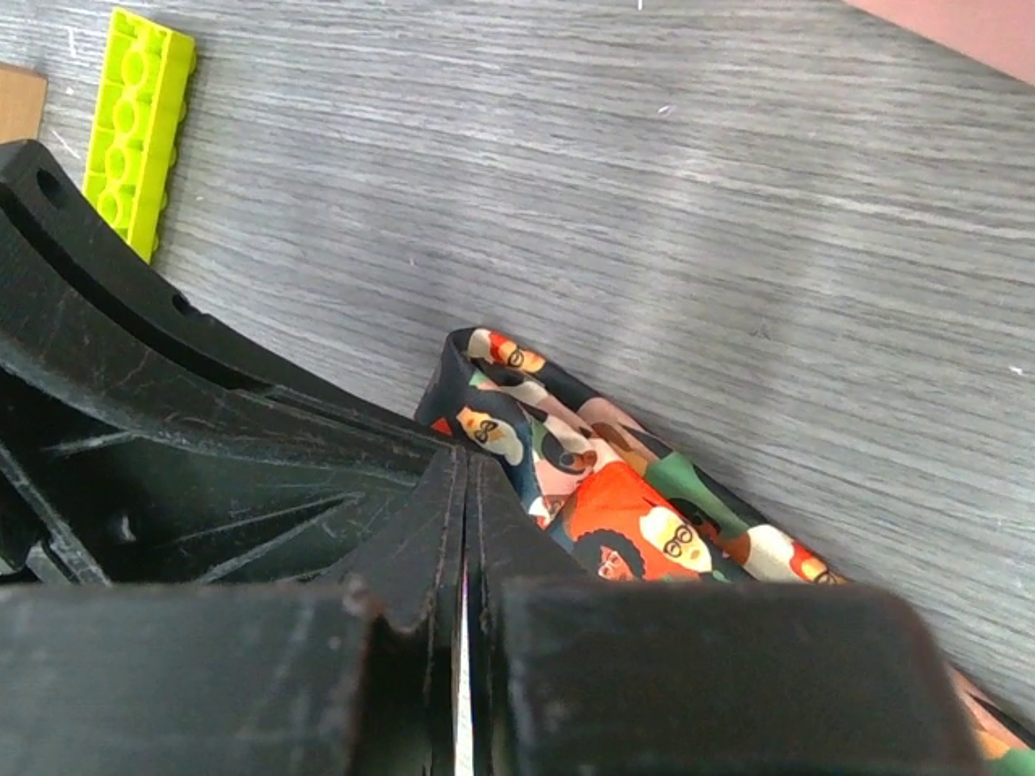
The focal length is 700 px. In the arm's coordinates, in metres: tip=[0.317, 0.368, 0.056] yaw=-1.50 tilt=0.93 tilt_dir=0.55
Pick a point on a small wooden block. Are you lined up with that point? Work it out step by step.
Small wooden block: pixel (2, 92)
Spot straight below the gripper: (548, 443)
Offset right in the image ≈ -0.221 m
Offset up in the image ≈ 0.120 m
Image right, in the arm's axes = (cos(yaw), sin(yaw)) = (cos(-1.50), sin(-1.50)) = (0.071, -0.997)
Image up, in the arm's axes = (-sin(yaw), cos(yaw)) = (0.997, 0.071)
Move = offset right × image right + offset up × image up = -0.221 × (0.071, -0.997) + 0.120 × (0.997, 0.071) = (0.104, 0.229) m
New position = tip + move = (0.317, 0.368) + (0.104, 0.229) = (0.421, 0.597) m
Length of the move = √(0.104² + 0.229²) = 0.252 m
Lined up (within 0.02 m)? 0.252 ≥ 0.02, so no
